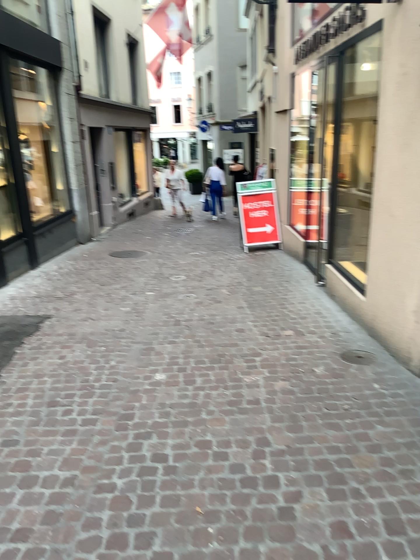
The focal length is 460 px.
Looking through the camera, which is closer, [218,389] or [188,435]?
[188,435]

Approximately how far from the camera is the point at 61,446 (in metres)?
2.55

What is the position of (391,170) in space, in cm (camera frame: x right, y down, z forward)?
(130, -74, 332)

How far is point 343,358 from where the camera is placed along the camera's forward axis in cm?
351

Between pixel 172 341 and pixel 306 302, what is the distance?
162cm

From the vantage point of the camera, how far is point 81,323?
4.52 metres

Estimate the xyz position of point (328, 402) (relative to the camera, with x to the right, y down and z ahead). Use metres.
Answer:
(0.74, 0.80, 2.88)

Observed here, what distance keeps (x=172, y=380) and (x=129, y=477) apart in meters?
1.05

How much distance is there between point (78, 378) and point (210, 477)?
1472 millimetres

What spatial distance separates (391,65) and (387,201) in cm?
92

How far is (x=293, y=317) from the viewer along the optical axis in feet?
14.7

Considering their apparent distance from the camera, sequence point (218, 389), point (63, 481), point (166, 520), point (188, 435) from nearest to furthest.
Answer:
point (166, 520) → point (63, 481) → point (188, 435) → point (218, 389)

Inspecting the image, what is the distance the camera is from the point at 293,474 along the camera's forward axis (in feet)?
7.34

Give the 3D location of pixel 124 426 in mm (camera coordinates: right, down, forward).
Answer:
(-494, 894, 2723)

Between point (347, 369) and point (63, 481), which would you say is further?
point (347, 369)

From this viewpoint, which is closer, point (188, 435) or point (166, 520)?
point (166, 520)

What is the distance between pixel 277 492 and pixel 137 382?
1426 millimetres

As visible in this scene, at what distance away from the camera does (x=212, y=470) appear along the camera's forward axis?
2.30 m

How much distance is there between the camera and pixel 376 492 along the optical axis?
2.09 meters

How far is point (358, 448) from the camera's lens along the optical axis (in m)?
2.41

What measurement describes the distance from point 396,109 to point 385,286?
1.26 meters

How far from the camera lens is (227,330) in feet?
13.9

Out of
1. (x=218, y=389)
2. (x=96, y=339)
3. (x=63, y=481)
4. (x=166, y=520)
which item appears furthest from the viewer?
(x=96, y=339)
